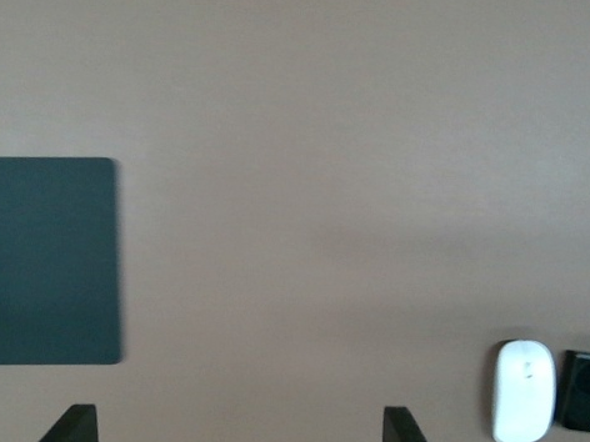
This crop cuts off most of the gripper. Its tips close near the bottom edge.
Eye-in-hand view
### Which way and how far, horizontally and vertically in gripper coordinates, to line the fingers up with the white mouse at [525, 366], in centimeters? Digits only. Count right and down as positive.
[26.8, 8.4]

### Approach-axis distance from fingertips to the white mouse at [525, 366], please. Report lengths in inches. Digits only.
12.5

